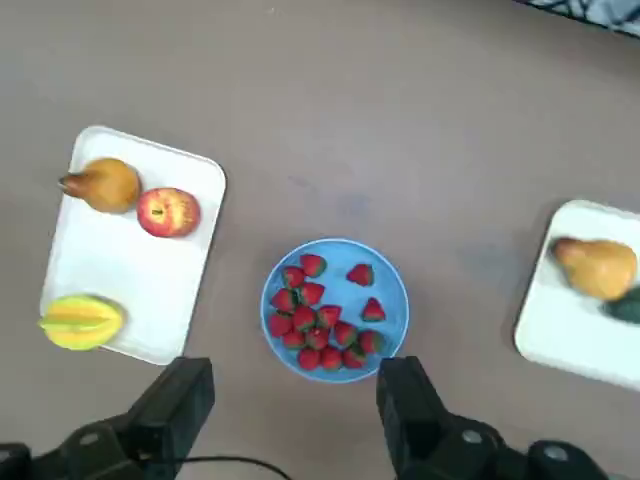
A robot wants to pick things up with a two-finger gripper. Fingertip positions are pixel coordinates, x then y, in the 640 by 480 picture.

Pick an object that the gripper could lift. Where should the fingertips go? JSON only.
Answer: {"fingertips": [[70, 289], [95, 349]]}

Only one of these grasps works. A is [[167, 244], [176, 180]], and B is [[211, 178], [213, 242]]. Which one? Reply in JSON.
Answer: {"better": "A", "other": "misses"}

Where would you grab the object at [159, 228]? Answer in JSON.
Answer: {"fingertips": [[168, 180], [174, 244]]}

